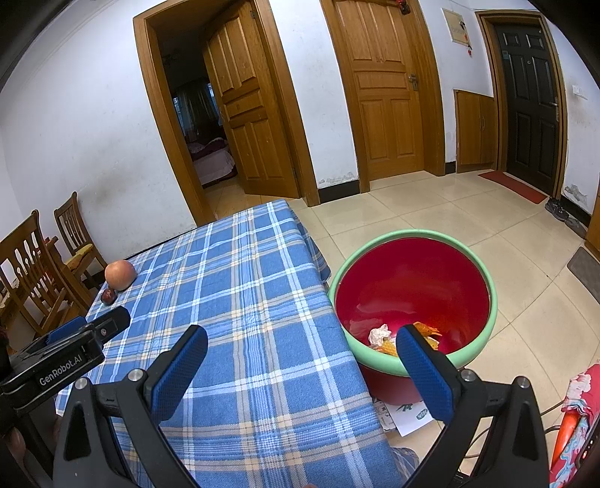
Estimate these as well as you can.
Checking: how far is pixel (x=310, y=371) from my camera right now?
20.6 centimeters
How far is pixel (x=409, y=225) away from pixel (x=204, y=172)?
299.9 centimeters
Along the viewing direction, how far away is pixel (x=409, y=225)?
132.8 centimeters
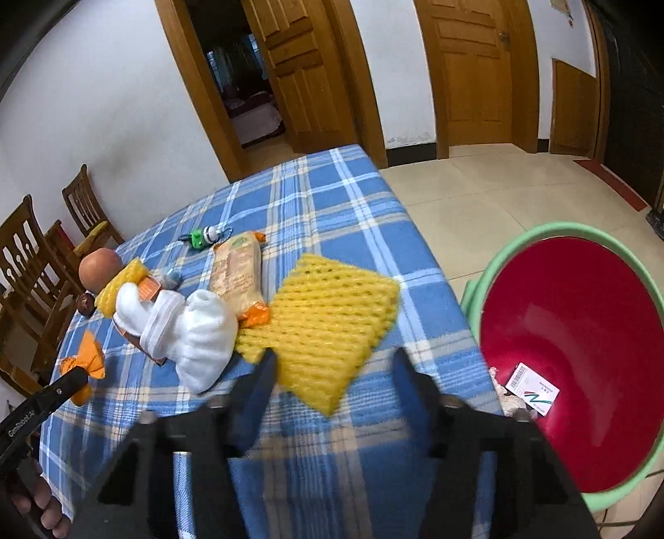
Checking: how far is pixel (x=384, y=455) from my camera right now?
9.7 centimeters
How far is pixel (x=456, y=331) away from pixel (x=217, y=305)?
13.3 centimeters
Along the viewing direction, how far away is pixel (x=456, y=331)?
12.7 centimeters
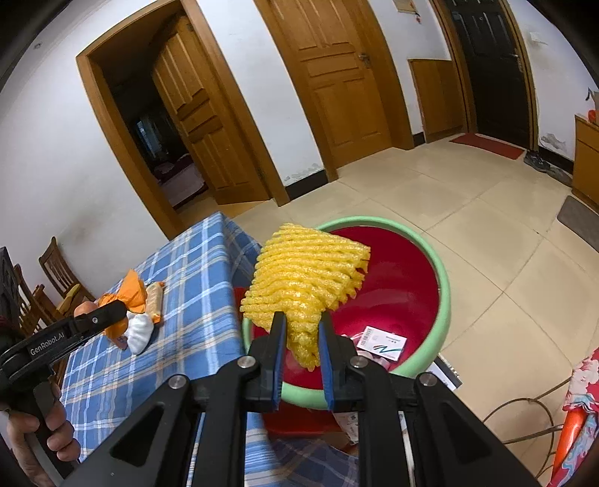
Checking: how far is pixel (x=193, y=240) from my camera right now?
44.6 centimeters
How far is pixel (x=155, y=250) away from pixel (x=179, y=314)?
163.8 centimeters
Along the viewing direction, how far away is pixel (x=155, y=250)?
158.3 centimeters
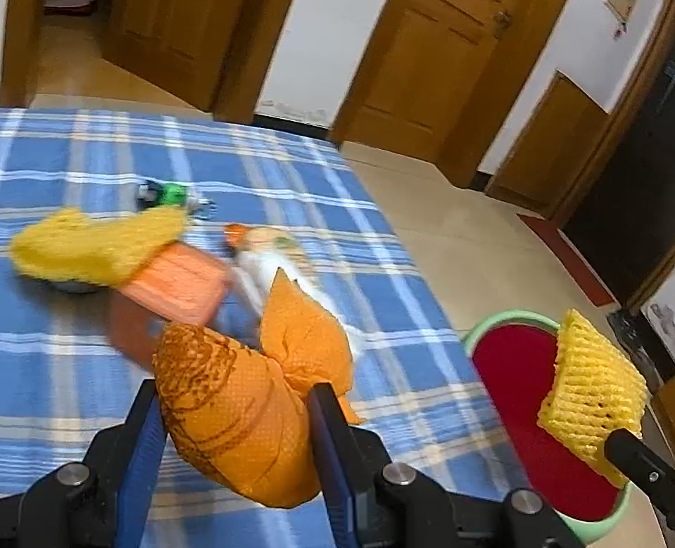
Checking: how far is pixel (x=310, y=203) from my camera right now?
37.4 centimeters
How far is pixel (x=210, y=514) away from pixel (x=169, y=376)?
10.0 centimeters
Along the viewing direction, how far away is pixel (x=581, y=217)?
275.2 centimeters
